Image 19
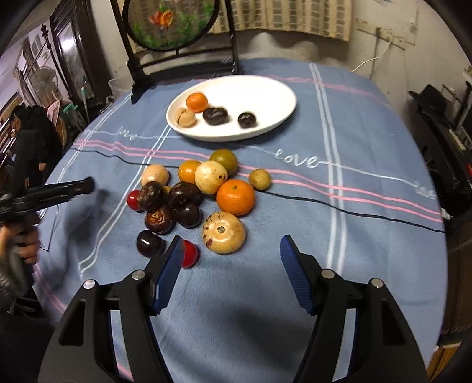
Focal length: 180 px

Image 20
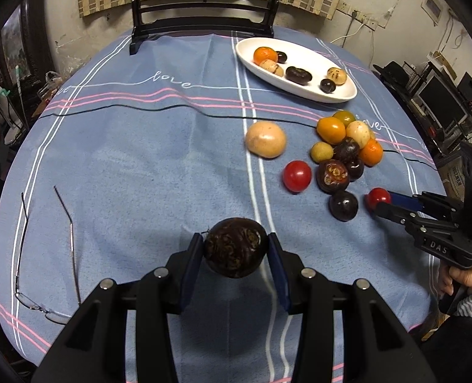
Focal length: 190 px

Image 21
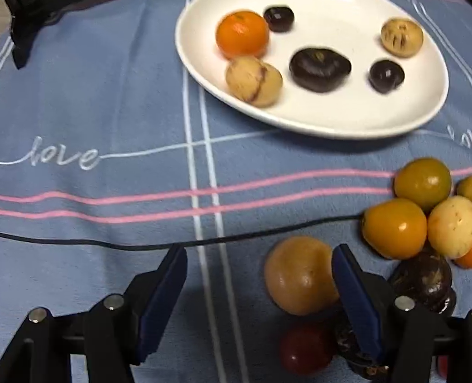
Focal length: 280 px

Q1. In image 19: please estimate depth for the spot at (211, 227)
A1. The distance between the lens and the spot at (211, 227) is 18 cm.

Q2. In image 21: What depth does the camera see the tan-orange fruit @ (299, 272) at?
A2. The estimated depth of the tan-orange fruit @ (299, 272) from the camera is 14 cm.

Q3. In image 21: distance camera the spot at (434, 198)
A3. The spot at (434, 198) is at a depth of 15 cm.

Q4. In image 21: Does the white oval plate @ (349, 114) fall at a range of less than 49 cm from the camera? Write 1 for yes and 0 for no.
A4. 1

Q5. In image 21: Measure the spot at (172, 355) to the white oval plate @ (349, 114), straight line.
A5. Measured point to point, the spot at (172, 355) and the white oval plate @ (349, 114) are 21 cm apart.

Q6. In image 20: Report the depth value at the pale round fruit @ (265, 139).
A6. The photo places the pale round fruit @ (265, 139) at a depth of 19 cm.

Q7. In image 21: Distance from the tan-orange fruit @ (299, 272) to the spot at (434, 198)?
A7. A straight line from the spot at (434, 198) to the tan-orange fruit @ (299, 272) would be 10 cm long.

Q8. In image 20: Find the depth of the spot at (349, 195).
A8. The spot at (349, 195) is at a depth of 17 cm.

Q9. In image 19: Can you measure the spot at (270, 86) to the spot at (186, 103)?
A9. From the spot at (270, 86) to the spot at (186, 103) it is 19 cm.

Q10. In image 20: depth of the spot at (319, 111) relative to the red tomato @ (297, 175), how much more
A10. Seen from the camera, the spot at (319, 111) lies further off than the red tomato @ (297, 175) by about 9 cm.

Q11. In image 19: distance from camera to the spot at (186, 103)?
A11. The z-distance from the camera to the spot at (186, 103) is 34 cm.

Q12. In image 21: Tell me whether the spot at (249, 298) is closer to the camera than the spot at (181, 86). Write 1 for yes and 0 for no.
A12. 1

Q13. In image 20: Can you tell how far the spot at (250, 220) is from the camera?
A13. The estimated depth of the spot at (250, 220) from the camera is 12 cm.

